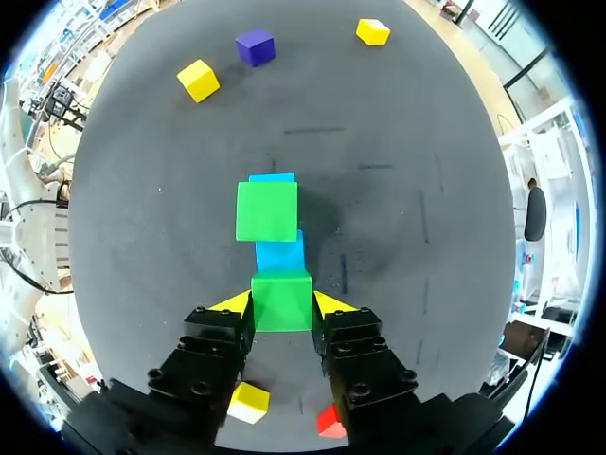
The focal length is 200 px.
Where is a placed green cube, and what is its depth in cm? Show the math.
Pixel: (267, 210)
Edge pixels: (236, 211), (297, 211)
Apparent size = 297 - 236 = 61 px
Real size ~ 3.0 cm
Depth = focal length * real size / apparent size = 200 * 3.0 / 61 = 9.8 cm
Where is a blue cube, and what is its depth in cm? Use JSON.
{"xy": [279, 253], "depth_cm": 12.5}
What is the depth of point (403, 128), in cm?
15.9
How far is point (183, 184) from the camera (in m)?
0.16
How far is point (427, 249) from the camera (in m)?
0.15
